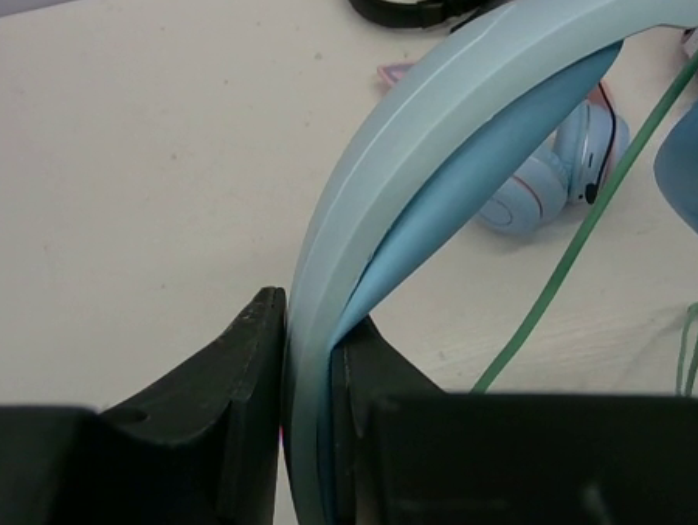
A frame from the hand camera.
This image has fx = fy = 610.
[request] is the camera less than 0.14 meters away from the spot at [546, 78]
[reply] Yep
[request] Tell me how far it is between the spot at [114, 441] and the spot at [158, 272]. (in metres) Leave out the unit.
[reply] 0.512
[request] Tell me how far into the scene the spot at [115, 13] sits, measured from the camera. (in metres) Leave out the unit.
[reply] 0.651
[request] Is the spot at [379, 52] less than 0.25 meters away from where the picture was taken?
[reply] Nope
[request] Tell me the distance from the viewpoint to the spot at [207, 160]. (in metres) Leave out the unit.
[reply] 0.571
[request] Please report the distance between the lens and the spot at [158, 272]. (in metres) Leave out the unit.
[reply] 0.531
